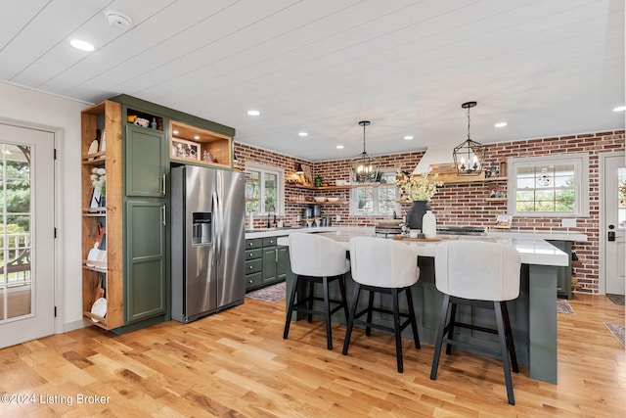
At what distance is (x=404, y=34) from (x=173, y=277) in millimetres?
3300

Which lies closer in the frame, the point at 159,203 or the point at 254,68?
the point at 254,68

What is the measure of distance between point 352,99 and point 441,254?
5.99 ft

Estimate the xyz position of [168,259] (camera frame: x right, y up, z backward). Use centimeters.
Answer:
(-166, -59, -357)

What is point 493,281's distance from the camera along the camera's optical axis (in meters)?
2.07

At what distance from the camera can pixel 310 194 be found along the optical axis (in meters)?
7.08

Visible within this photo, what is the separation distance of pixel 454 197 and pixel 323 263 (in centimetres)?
373

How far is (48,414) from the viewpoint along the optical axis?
1.91 m

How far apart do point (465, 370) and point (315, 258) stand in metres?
1.46

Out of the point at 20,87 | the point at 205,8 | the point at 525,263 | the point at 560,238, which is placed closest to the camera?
the point at 205,8

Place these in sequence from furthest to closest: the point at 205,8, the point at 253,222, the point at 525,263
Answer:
1. the point at 253,222
2. the point at 525,263
3. the point at 205,8

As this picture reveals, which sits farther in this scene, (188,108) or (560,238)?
(560,238)

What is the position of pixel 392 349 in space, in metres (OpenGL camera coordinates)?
(0.70, -1.24, -2.74)

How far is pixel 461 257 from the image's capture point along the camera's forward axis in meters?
2.16

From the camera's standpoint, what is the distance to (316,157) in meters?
6.56

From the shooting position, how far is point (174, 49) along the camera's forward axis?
2.23 m

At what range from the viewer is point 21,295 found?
9.70 ft

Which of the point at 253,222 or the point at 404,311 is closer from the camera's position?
the point at 404,311

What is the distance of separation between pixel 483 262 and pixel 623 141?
4.09m

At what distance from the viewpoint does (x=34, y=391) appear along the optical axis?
2.15m

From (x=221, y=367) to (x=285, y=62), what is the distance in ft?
8.05

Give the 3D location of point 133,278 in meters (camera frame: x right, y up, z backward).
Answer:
(-1.87, -0.72, -3.23)

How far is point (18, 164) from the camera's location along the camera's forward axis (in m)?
2.94
